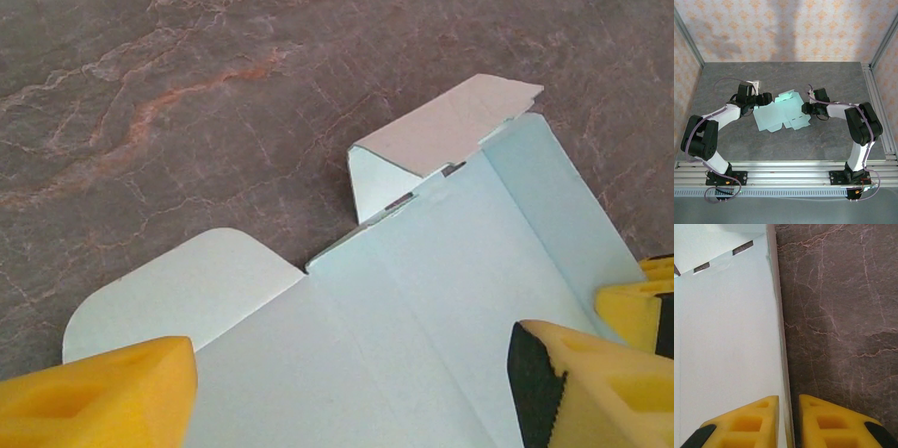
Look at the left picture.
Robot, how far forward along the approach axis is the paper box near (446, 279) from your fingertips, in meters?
Around 0.123m
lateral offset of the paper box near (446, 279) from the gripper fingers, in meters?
Right: 0.049m
